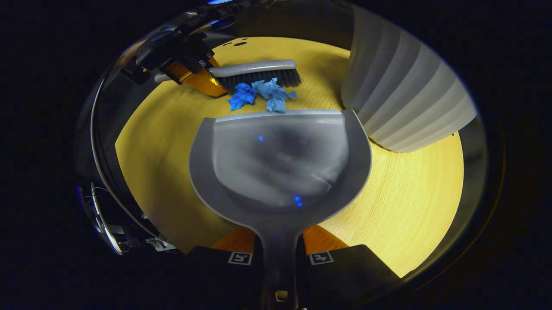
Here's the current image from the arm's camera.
Give me the depth of the spot at pixel (x=311, y=122). Report lengths in cm. 16
So how far away from us is the spot at pixel (x=358, y=140) in this picture (cm)? 13
Need depth of the spot at pixel (x=339, y=194) from the camera. Report lengths in cm. 12
the spot at pixel (x=342, y=130) or the spot at pixel (x=245, y=258) nearer to camera spot at pixel (x=245, y=258)
